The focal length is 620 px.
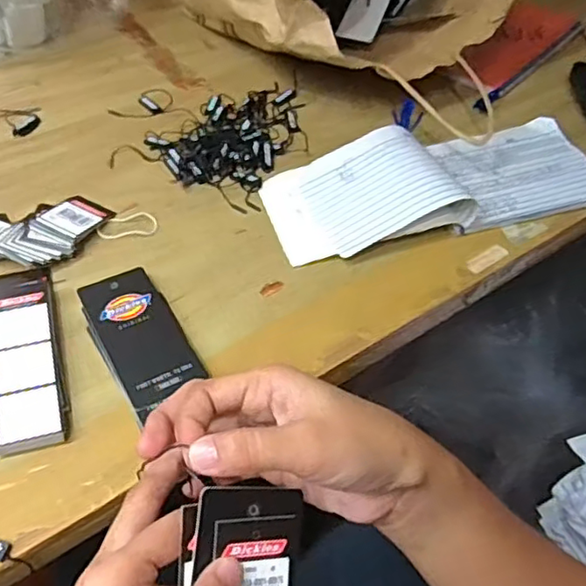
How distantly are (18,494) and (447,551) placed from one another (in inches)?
8.80

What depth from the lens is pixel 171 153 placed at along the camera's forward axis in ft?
1.745

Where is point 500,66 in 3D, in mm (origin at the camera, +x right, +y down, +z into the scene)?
(208, -232, 665)

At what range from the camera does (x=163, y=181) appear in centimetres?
51.1

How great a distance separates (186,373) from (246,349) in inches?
1.83

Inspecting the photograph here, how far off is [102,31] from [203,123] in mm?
224

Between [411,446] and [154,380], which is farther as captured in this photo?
[154,380]

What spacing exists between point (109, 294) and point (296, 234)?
14.9cm

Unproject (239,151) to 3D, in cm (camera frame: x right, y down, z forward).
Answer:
(-5.0, -12.0, 52.8)

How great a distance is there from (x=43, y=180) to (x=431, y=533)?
1.342ft

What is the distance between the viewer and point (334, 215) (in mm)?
482

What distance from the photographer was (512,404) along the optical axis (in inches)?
38.41

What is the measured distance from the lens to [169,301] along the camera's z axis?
42.6cm

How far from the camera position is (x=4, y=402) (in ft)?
1.147

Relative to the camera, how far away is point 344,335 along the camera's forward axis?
0.418 m

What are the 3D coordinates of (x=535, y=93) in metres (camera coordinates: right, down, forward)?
(0.234, -0.197, 0.642)

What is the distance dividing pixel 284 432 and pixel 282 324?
0.177 m

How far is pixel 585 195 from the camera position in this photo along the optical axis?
0.524 metres

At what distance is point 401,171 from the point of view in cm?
49.1
